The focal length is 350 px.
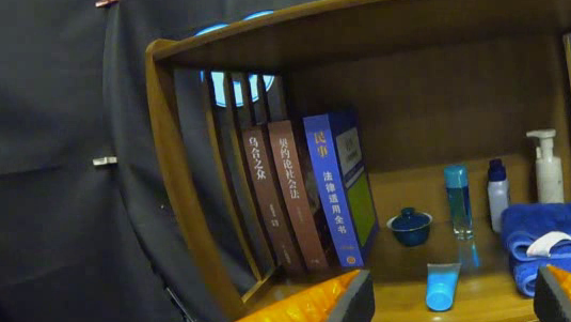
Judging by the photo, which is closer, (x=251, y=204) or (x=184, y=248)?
(x=251, y=204)

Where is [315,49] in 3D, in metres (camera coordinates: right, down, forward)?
(0.036, -0.190, 0.511)

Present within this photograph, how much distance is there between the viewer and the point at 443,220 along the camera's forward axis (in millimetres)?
628

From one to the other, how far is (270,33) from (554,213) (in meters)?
0.46

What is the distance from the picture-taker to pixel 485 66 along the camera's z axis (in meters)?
0.55

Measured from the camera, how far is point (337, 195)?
1.764 ft

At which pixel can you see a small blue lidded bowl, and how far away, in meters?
(410,226), 0.547 meters

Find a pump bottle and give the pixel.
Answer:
(548, 166)

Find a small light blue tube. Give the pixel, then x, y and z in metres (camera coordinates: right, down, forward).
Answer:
(442, 287), at (0.180, 0.188, 0.385)

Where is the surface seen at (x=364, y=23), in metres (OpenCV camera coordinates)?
(0.082, -0.185, 0.377)

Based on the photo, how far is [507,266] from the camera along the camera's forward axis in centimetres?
40.0

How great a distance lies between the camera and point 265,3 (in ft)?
4.08

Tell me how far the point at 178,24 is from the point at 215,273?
1.31m

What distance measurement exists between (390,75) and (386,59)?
0.122 ft

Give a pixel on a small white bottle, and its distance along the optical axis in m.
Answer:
(497, 194), 0.503 m

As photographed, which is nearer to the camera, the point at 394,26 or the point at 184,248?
the point at 394,26

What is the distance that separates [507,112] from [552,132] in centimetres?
11.9

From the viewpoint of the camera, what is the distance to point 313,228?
56.5 cm

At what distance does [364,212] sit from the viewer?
0.62 metres

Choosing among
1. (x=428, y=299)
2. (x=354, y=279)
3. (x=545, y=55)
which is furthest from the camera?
(x=545, y=55)

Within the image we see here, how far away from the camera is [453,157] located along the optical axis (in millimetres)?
605
